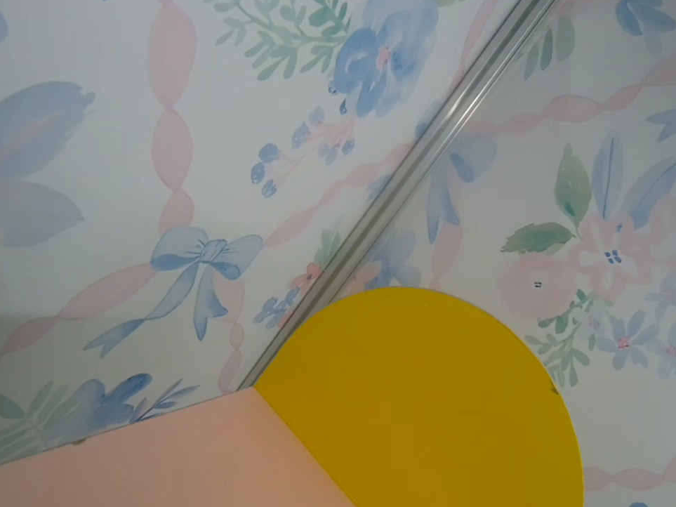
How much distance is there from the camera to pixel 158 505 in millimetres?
189

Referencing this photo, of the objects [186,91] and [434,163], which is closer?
[186,91]

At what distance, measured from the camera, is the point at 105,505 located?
0.571ft

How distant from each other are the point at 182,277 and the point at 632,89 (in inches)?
22.60

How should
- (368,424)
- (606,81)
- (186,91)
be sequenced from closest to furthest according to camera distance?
(368,424) → (186,91) → (606,81)

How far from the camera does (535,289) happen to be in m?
0.604

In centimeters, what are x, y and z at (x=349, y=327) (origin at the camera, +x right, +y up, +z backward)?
(0.7, -4.4, -28.6)

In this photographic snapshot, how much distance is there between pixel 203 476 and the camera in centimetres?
21.7

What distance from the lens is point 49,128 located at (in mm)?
322

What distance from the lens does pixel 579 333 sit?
57.2cm

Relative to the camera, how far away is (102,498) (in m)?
0.176

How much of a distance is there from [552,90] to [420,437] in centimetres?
52.6

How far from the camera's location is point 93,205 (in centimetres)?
37.8

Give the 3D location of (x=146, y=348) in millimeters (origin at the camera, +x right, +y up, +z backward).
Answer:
(-212, -102, -527)

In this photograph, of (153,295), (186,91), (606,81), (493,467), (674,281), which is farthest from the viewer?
(606,81)

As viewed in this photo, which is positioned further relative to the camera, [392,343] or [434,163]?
[434,163]

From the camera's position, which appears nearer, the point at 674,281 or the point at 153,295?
the point at 153,295

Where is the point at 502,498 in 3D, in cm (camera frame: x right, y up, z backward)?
(9.0, -12.5, -24.3)

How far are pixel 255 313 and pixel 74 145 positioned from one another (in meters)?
0.347

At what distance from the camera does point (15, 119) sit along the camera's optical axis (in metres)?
0.304

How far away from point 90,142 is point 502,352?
0.306m

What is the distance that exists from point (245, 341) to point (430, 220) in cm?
31.3

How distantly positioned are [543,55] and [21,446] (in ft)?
2.463
